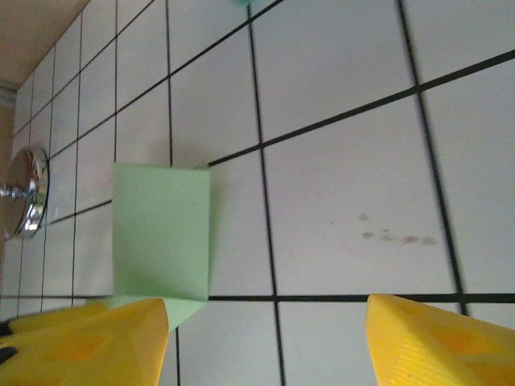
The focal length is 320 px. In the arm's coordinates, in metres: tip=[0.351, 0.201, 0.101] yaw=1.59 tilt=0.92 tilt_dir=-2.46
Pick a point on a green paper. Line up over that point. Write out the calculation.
Green paper: pixel (159, 203)
Spot straight below the gripper: (374, 291)
Error right in the picture ≈ -0.141 m
Error up in the picture ≈ 0.061 m
Picture right, in the arm's axes = (cos(yaw), sin(yaw)) = (cos(1.59), sin(1.59)) = (-0.019, 1.000)
Picture up, in the arm's axes = (-sin(yaw), cos(yaw)) = (-1.000, -0.019)
Move = error right * picture right + error up * picture up = -0.141 * (-0.019, 1.000) + 0.061 * (-1.000, -0.019) = (-0.058, -0.142) m
New position = tip + move = (0.351, 0.201) + (-0.058, -0.142) = (0.293, 0.059) m
Distance to move = sqrt((-0.058)^2 + (-0.142)^2) = 0.153 m
Lined up before the move (within 0.02 m)? 0.153 >= 0.02, so no
